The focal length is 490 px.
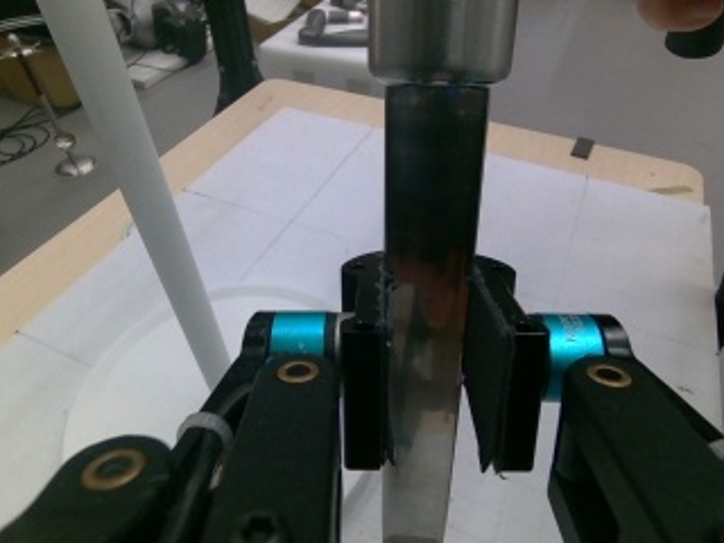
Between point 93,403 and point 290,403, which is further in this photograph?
point 93,403

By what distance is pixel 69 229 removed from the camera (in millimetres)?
504

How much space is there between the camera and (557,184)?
52.2cm

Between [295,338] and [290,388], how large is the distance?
0.049 feet

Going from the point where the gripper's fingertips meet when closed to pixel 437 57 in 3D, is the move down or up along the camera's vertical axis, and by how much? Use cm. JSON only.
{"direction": "up", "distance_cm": 3.8}

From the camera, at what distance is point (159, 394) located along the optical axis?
0.338 meters

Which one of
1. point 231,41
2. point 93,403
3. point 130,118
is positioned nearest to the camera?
point 130,118

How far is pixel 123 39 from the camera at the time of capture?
2.218 metres

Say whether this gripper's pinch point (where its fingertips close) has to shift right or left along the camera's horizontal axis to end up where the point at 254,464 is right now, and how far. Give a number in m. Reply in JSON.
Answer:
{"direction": "left", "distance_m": 0.024}

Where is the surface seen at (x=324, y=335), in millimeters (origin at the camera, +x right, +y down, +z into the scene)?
(-6, 11, 81)

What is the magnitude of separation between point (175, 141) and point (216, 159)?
1392 mm

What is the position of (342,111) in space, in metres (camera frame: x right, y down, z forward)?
(-0.025, -0.213, 0.656)

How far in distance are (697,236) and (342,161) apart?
0.368 metres

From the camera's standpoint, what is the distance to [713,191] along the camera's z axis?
5.241 ft

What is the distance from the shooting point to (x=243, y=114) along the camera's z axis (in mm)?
657

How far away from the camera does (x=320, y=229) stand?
47.3 cm

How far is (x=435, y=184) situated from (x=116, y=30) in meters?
2.567

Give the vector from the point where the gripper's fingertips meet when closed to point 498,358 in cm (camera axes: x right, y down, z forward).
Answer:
(0.8, 0.6, -4.0)

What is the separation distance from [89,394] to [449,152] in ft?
1.128

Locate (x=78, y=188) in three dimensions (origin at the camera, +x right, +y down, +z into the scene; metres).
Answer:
(-0.932, -0.271, 1.631)

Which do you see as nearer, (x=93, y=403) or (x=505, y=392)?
(x=505, y=392)

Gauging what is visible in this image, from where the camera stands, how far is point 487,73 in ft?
0.234

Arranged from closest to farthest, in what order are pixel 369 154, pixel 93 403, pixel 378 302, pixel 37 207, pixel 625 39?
pixel 378 302, pixel 93 403, pixel 369 154, pixel 37 207, pixel 625 39

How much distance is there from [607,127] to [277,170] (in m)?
1.761

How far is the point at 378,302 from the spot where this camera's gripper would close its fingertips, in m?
0.032

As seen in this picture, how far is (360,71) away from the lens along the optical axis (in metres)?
1.824

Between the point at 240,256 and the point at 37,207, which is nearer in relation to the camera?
the point at 240,256
